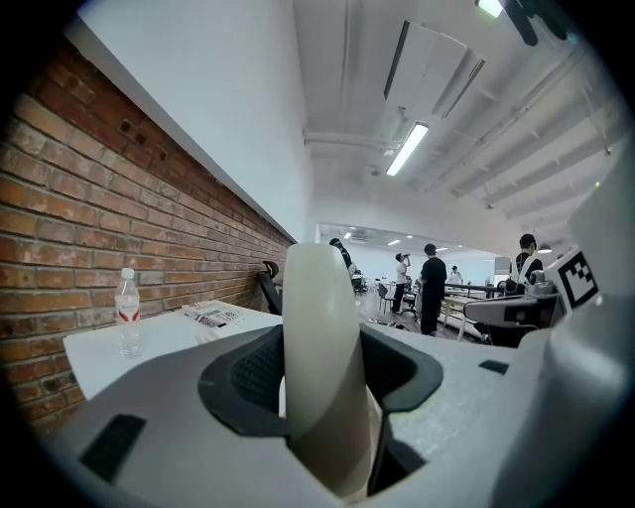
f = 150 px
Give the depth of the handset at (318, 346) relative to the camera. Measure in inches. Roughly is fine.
3

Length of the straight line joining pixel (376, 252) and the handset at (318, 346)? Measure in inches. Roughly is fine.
209

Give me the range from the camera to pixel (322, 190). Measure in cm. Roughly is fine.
351

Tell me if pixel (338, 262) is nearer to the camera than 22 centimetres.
yes

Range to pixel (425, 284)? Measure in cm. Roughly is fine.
239

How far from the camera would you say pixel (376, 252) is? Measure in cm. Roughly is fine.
501

